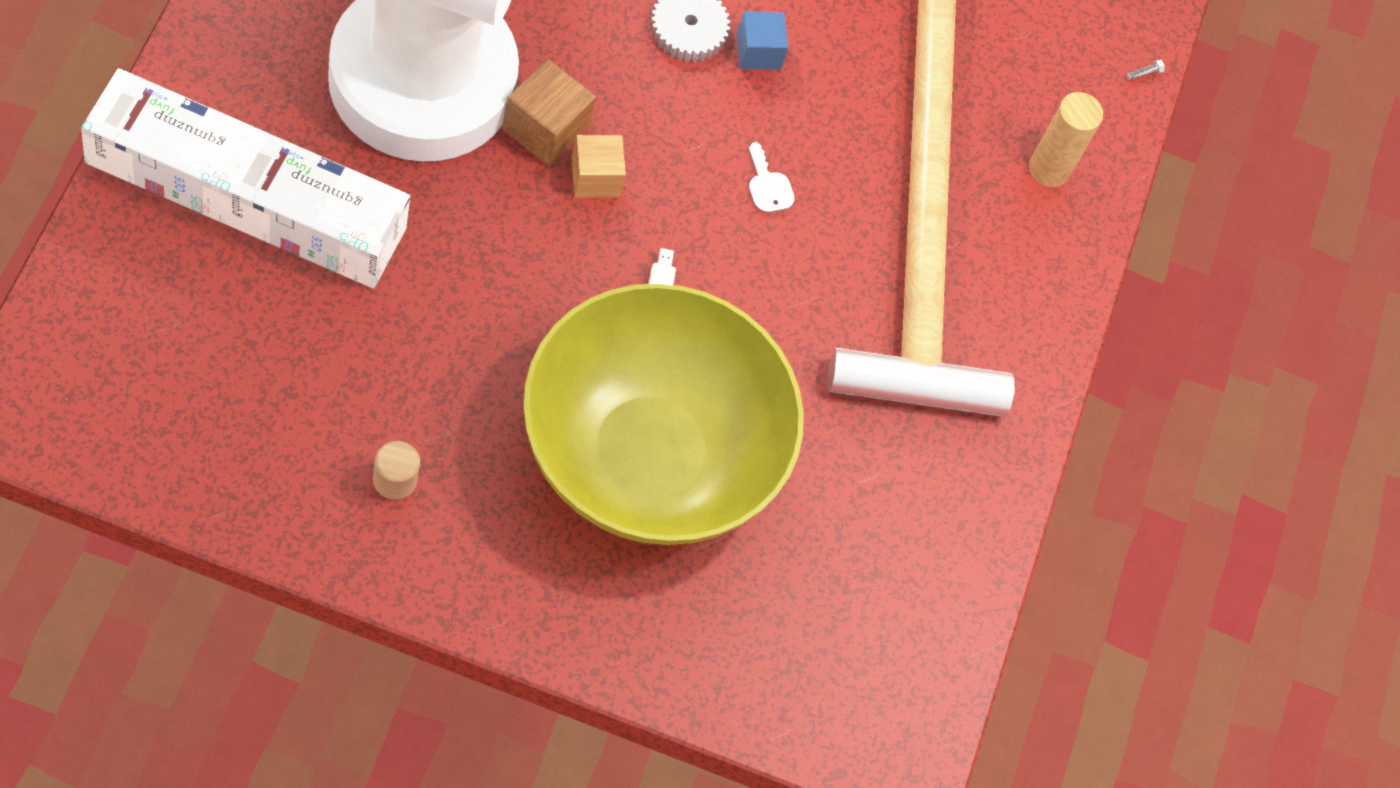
depth of pixel 780,223
(in m) Number only. Answer: 1.60
please estimate depth for the cylinder at 396,470
(in m) Number only. Answer: 1.46
Does the block at 548,112 appear deeper in the image than pixel 1352,217? Answer: No
As seen in the photo, which lies farther from the camera: pixel 1389,145 or the cube at 598,166? Answer: pixel 1389,145
Which one is closer up, pixel 1296,494 or pixel 881,393? Answer: pixel 881,393
i need the depth for pixel 1341,169
(in m) Number only. Answer: 2.67
